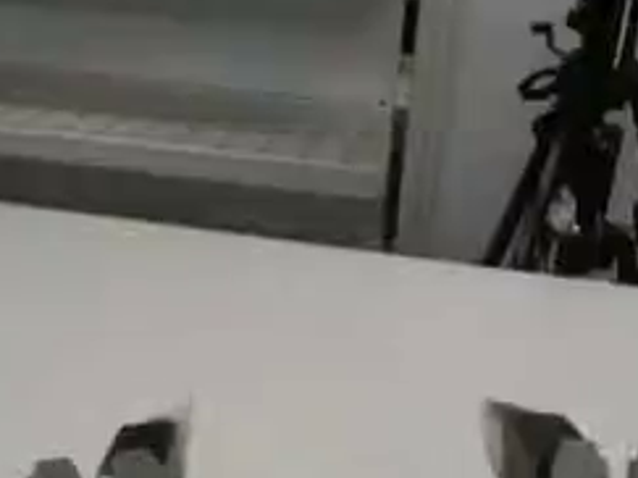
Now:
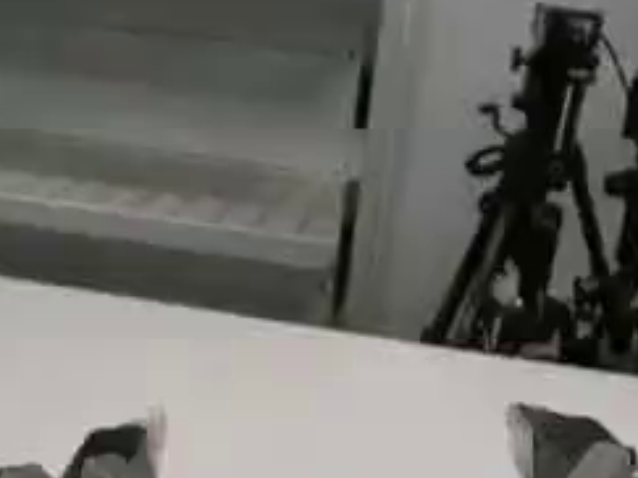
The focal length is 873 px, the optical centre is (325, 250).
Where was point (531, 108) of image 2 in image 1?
[587, 26]
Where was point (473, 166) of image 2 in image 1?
[526, 89]
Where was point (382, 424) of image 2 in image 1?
[443, 351]
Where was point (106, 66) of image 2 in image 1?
[146, 0]
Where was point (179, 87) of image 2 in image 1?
[221, 19]
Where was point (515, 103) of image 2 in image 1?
[570, 21]
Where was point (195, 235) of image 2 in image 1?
[243, 168]
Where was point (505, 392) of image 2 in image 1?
[571, 317]
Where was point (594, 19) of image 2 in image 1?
out of view
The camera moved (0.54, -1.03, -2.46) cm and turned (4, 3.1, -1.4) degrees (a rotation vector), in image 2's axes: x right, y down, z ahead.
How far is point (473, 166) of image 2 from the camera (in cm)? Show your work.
Match in image 1: (526, 89)
Lens distortion: small
With the camera's turn undone = (526, 89) rotated by (-4, -3.1, 1.4) degrees = (478, 157)
Shift in y = 157 - 166 = -9 px, too small to triangulate
Depth ~ 138.8 cm
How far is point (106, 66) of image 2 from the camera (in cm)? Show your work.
Match in image 1: (146, 0)
Lens distortion: small
With the camera's turn undone = (146, 0) rotated by (-4, -3.1, 1.4) degrees = (105, 57)
Shift in y = 57 - 66 = -9 px, too small to triangulate
Depth ~ 149.5 cm
